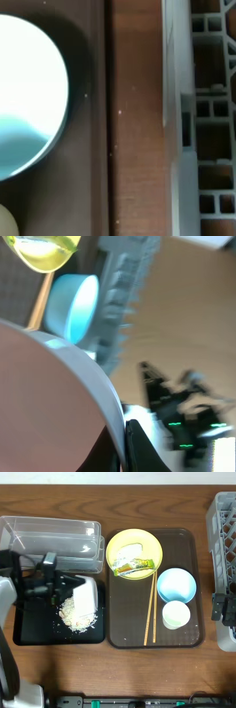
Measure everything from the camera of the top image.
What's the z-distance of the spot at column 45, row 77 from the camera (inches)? About 11.3 in.
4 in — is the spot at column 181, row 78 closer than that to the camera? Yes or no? No.
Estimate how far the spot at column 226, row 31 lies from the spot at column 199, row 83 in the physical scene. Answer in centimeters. Close to 4.6 cm.
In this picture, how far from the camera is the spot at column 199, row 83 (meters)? I'd estimate 0.275 m.
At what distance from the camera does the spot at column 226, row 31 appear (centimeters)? Somewhere near 27.9 cm.
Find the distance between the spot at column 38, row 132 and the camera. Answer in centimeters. It's roughly 28.7 cm from the lens.
